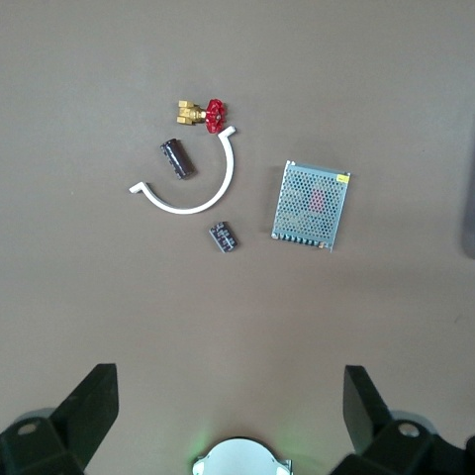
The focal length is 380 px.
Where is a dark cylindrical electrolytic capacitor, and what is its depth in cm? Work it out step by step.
Location: (175, 158)
Edge pixels: (168, 141), (189, 176)
Size in pixels = √((189 - 168)² + (176 - 141)²) = 41 px
Actual size ≈ 6.4 cm
Depth = focal length · actual size / size in pixels = 380 · 6.4 / 41 = 59.3 cm
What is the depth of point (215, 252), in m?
0.667
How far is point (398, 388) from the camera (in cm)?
70.0
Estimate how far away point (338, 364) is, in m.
0.697
